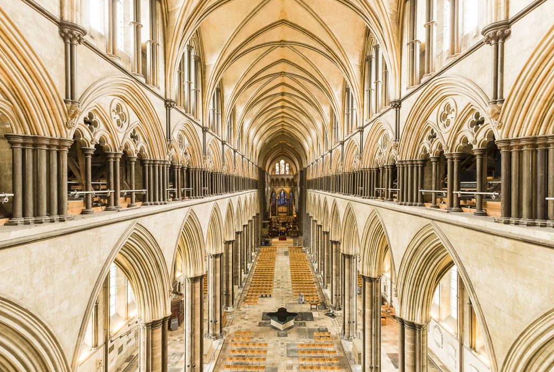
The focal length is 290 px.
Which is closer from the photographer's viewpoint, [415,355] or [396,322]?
[415,355]

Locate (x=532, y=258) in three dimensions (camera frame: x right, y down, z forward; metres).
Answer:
(3.47, 0.99, 3.93)

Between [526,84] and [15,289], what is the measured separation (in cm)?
755

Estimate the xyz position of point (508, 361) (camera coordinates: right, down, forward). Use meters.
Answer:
(3.46, 2.62, 4.33)

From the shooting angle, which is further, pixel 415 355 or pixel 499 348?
pixel 415 355

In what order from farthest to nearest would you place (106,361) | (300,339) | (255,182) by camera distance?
(255,182), (300,339), (106,361)

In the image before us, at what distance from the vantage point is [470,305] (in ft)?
35.8

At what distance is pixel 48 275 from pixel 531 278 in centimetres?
682

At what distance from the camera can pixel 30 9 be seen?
4.19 metres

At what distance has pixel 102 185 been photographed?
9.68m

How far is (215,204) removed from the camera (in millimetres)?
15087

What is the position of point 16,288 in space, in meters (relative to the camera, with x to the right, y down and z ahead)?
(-3.34, 1.31, 3.76)

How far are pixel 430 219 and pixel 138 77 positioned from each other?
795 cm

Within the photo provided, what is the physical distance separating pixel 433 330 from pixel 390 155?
9205 mm

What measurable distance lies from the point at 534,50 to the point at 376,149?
23.6 feet

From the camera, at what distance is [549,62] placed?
3.91 metres

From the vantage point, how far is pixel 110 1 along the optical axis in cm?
651

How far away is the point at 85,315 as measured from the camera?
505 cm

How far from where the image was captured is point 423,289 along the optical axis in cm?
777

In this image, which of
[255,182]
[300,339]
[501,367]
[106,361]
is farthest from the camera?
[255,182]

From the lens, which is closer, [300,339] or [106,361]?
[106,361]

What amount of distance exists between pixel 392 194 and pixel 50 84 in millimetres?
9831

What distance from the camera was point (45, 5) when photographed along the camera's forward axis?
4.46m
